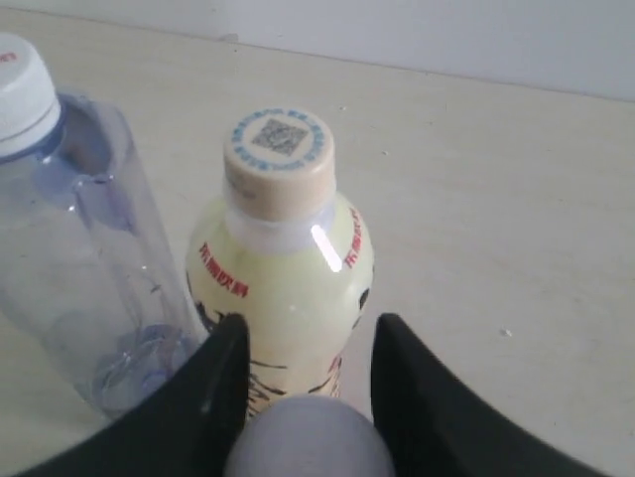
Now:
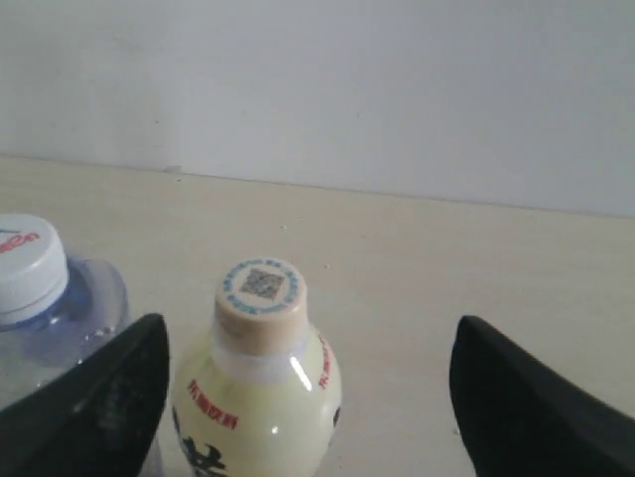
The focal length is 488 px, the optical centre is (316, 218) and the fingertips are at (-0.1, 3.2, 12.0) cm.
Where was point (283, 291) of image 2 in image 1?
[303, 147]
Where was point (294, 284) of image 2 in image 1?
[318, 141]
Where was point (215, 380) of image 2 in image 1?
[227, 245]
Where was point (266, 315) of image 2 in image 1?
[279, 172]
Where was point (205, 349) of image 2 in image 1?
[219, 212]
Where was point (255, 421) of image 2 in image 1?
[268, 293]
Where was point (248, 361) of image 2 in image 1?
[260, 226]
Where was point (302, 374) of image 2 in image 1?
[325, 248]
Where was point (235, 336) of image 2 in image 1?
[245, 196]
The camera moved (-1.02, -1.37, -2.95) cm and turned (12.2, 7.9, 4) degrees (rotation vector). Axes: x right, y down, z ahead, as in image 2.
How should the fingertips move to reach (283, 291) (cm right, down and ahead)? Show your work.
In image 1: (303, 147)
Lens distortion: small
With the camera's turn undone = (303, 147) rotated by (-12.2, -7.9, -4) degrees = (234, 255)
Parallax in x = 234 - 283 = -49 px
Pixels from centre = 234 - 316 = -82 px
Depth = (focal length * move right - pixels from centre * move ahead) / parallax = (488 * (-1.02) - (-82) * (-2.95)) / (-49) = (-497.76 - 241.9) / (-49) = -739.66 / (-49) = 15.1 cm
Right of the camera = (x - centre x) * depth / focal length = (283 - 316) * 15.1 / 488 = -1.0 cm
Down from the camera = (y - centre y) * depth / focal length = (291 - 218) * 15.1 / 488 = 2.3 cm
From the fingertips = (right, down, depth) - fingertips = (-1.0, 2.3, 15.1) - (-0.1, 3.2, 12.0) = (-0.9, -0.9, 3.1) cm
Would closing now pinch that exact spot? no
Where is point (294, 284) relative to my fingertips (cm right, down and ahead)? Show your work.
In image 1: (318, 141)
Lens distortion: small
With the camera's turn undone = (318, 141) rotated by (-12.2, -7.9, -4) degrees = (249, 248)
Parallax in x = 249 - 294 = -45 px
Pixels from centre = 249 - 316 = -67 px
Depth = (focal length * move right - pixels from centre * move ahead) / parallax = (488 * (-1.02) - (-67) * (-2.95)) / (-45) = (-497.76 - 197.65) / (-45) = -695.41 / (-45) = 15.5 cm
Right of the camera = (x - centre x) * depth / focal length = (294 - 316) * 15.5 / 488 = -0.7 cm
Down from the camera = (y - centre y) * depth / focal length = (284 - 218) * 15.5 / 488 = 2.1 cm
From the fingertips = (right, down, depth) - fingertips = (-0.7, 2.1, 15.5) - (-0.1, 3.2, 12.0) = (-0.6, -1.1, 3.5) cm
Would closing now pinch that exact spot? no
